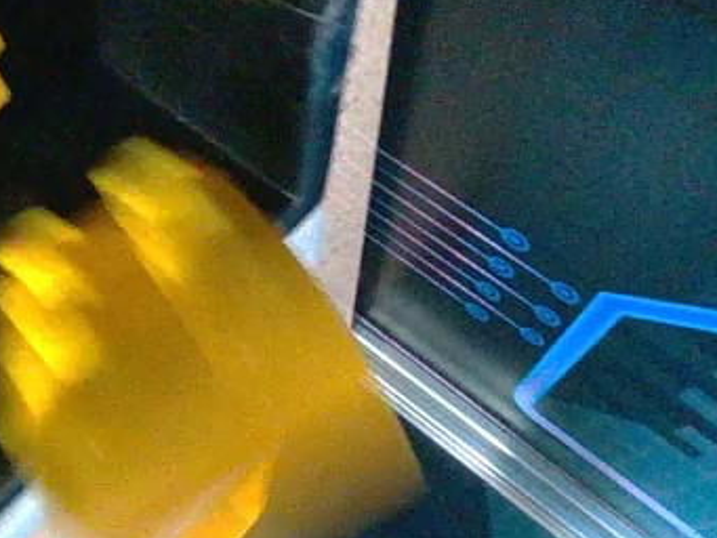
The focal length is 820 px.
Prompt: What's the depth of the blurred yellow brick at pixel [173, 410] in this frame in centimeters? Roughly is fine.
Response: The depth at the blurred yellow brick at pixel [173, 410] is 11 cm.

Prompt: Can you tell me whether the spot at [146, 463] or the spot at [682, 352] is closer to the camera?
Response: Weighing the spot at [146, 463] against the spot at [682, 352] for camera distance, the nearer is the spot at [146, 463].

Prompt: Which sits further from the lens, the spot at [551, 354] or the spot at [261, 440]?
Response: From the camera's viewpoint, the farther of the spot at [261, 440] and the spot at [551, 354] is the spot at [551, 354].

